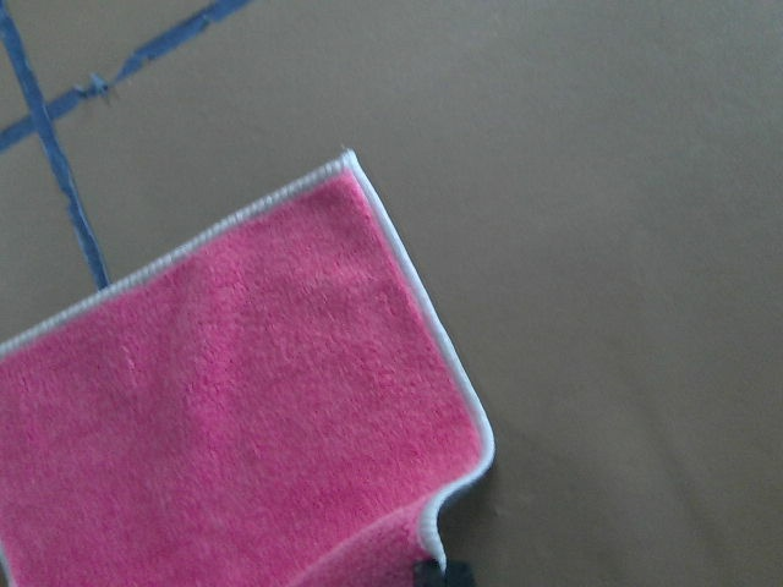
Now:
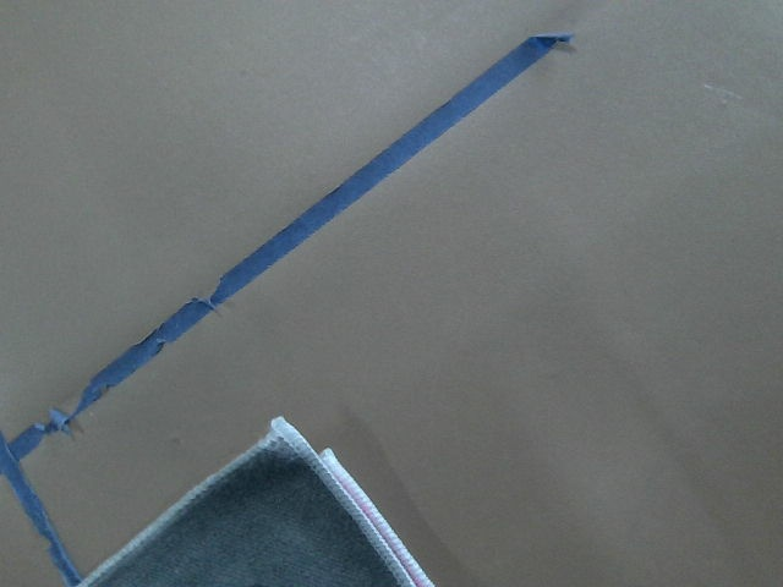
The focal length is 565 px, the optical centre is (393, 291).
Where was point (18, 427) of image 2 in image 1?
[59, 88]
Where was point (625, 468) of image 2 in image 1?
[629, 181]
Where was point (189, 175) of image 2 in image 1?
out of view
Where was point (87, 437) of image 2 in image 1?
[122, 104]
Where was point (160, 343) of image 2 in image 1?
[206, 22]
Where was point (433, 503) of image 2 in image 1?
[439, 196]
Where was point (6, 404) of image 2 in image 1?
[51, 67]
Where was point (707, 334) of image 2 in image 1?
[733, 63]
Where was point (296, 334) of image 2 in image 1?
[338, 25]
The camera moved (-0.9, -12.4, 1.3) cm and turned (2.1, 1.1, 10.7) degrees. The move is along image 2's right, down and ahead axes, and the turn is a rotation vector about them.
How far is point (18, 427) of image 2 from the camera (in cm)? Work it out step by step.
Match in image 1: (59, 88)
Lens distortion: small
Corrected for the turn = (59, 88) rotated by (-2.1, -1.1, -10.7) degrees = (18, 175)
Disparity in y = 175 - 427 = -252 px
Pixels from centre = 175 - 291 = -116 px
Depth = (focal length * move down - pixels from centre * move ahead) / disparity = (565 * (-12.4) - (-116) * 1.3) / (-252) = (-7006 - (-150.8)) / (-252) = -6855.2 / (-252) = 27.2 cm
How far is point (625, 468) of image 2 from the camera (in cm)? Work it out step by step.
Match in image 1: (629, 181)
Lens distortion: small
Corrected for the turn = (629, 181) rotated by (-2.1, -1.1, -10.7) degrees = (592, 163)
Disparity in y = 163 - 468 = -305 px
Pixels from centre = 163 - 291 = -128 px
Depth = (focal length * move down - pixels from centre * move ahead) / disparity = (565 * (-12.4) - (-128) * 1.3) / (-305) = (-7006 - (-166.4)) / (-305) = -6839.6 / (-305) = 22.4 cm
